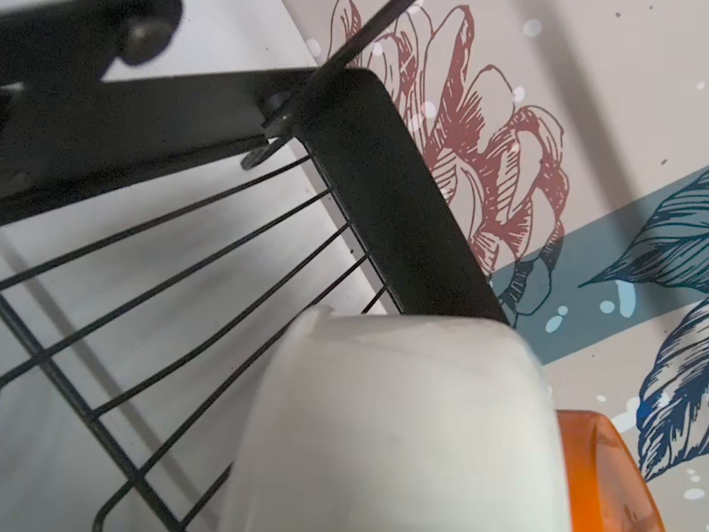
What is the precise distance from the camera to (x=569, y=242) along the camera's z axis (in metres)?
0.34

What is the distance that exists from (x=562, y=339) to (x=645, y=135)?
15.2 cm

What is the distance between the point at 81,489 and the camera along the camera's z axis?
0.434 feet

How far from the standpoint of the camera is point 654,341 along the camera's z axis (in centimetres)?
34.1

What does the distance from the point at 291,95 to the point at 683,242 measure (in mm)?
289

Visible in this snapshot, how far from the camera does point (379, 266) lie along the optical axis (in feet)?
0.75

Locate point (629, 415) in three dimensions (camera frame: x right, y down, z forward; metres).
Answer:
(0.228, 0.116, 0.366)

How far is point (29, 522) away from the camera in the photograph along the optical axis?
4.78 inches

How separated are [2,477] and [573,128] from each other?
1.107ft

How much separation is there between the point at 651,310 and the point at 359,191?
0.839 feet

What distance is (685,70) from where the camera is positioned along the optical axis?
0.931ft

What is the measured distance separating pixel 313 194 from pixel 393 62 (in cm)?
13.9

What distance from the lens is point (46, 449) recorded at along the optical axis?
131mm

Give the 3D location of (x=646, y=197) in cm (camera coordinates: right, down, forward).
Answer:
(20.0, -4.3, 31.4)

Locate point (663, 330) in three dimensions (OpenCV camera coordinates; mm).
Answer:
(233, 46, 336)

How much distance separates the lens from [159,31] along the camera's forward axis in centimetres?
6.7

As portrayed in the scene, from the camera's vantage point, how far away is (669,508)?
1.238 feet

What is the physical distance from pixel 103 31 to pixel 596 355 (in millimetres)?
386
